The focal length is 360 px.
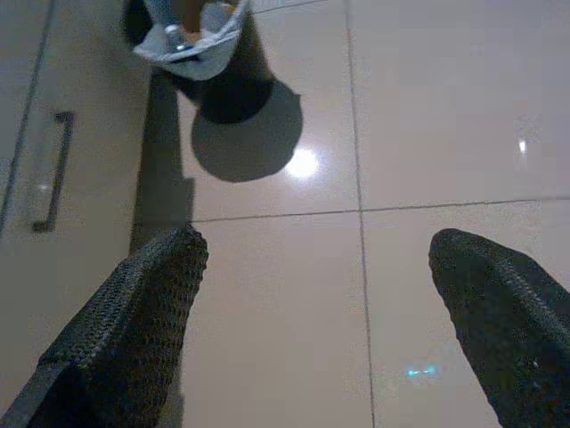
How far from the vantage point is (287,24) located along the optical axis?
0.927 meters

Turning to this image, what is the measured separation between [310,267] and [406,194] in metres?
0.251

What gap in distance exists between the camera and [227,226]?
32.32 inches

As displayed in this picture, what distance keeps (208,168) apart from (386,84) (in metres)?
0.460

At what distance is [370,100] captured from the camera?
2.734ft

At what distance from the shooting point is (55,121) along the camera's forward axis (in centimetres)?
57.0

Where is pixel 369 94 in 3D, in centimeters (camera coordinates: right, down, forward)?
(18.8, -27.5, 83.8)

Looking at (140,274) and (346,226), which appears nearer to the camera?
(140,274)

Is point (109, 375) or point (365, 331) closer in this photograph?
point (109, 375)

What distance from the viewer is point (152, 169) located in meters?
0.897

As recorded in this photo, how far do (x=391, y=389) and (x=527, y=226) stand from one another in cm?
40.1

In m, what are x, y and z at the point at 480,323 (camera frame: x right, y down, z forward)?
(0.042, 0.024, 0.078)

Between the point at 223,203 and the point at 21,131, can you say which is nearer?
the point at 21,131

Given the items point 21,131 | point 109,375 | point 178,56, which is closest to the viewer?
point 109,375

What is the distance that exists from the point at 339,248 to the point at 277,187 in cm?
19.8

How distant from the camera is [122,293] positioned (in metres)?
0.067

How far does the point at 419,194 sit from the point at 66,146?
0.650 metres

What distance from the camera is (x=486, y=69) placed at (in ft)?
2.684

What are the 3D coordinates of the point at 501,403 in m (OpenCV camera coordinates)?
(0.043, 0.038, 0.072)

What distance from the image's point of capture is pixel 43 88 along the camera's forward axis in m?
0.552

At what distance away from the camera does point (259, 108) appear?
882 mm

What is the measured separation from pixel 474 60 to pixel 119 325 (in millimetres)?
964

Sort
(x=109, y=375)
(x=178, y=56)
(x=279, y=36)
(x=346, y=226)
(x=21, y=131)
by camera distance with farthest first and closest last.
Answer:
(x=279, y=36) > (x=346, y=226) > (x=178, y=56) > (x=21, y=131) > (x=109, y=375)
